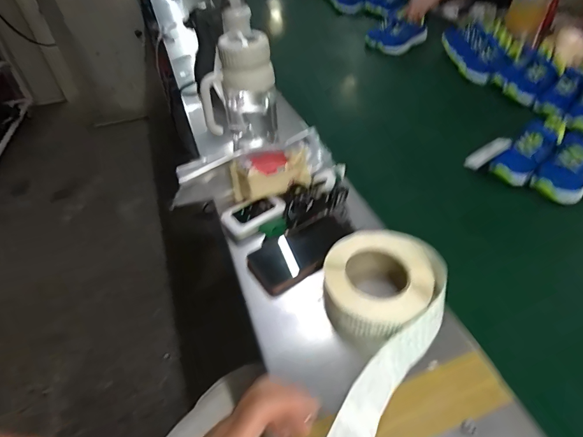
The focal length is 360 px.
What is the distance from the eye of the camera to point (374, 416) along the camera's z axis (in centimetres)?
35.6

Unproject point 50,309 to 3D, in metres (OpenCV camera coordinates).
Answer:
(-0.884, 0.332, 1.352)

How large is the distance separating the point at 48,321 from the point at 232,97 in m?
1.151

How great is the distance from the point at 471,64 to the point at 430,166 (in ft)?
0.989

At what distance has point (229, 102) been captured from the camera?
2.349ft

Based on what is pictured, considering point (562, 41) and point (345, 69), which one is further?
point (345, 69)

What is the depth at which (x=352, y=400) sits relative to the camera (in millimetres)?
357

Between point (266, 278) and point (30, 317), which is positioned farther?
point (30, 317)

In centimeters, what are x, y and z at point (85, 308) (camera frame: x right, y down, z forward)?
(-77.3, 33.4, 138.0)

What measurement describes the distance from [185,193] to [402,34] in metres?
0.979

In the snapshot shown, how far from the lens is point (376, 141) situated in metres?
1.054

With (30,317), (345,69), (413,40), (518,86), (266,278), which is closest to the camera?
(266,278)

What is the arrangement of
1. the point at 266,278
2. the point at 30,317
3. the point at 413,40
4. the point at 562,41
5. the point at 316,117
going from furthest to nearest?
1. the point at 316,117
2. the point at 30,317
3. the point at 413,40
4. the point at 562,41
5. the point at 266,278

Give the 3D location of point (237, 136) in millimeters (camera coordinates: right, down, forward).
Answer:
(-115, -175, 772)

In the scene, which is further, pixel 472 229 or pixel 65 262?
pixel 65 262

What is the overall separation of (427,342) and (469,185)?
801 mm

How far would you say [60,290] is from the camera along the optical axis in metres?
1.414

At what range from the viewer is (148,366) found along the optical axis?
3.835ft

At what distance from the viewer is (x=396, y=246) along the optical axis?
48.4cm

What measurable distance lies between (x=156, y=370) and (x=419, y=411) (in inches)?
39.40

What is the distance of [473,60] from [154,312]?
1.357 metres

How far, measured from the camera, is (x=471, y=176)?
1.074 m

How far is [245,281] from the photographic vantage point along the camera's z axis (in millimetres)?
515
